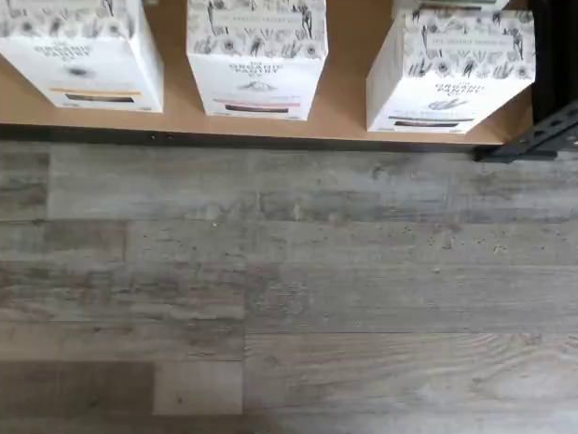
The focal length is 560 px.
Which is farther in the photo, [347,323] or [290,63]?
[347,323]

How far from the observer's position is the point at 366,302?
71.2cm

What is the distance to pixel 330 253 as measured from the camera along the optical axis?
71.9cm

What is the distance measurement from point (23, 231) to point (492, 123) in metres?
0.587

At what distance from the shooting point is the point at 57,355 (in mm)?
683

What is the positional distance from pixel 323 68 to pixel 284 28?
19.5cm

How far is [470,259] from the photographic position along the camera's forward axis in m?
0.730

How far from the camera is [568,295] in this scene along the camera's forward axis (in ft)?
2.399

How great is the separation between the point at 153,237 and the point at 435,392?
40.4cm

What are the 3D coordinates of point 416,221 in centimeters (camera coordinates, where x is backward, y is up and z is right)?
(-73.3, -0.6, 16.7)

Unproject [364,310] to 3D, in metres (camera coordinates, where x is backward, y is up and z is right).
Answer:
(-0.710, -0.118, 0.095)

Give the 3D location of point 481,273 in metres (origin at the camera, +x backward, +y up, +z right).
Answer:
(-0.728, -0.074, 0.251)

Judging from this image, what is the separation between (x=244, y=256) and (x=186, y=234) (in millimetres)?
78

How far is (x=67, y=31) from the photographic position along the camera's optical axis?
0.483 m

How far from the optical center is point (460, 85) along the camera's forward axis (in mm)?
513

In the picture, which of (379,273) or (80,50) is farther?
(379,273)

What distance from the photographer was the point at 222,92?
0.580 meters

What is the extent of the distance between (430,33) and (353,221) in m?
0.288

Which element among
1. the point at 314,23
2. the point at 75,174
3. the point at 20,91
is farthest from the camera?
the point at 75,174

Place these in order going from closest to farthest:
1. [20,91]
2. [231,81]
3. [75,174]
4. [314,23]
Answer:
[314,23]
[231,81]
[20,91]
[75,174]

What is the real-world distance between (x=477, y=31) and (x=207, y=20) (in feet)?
0.776

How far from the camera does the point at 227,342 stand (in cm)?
69.4

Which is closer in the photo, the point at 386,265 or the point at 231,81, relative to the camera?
the point at 231,81
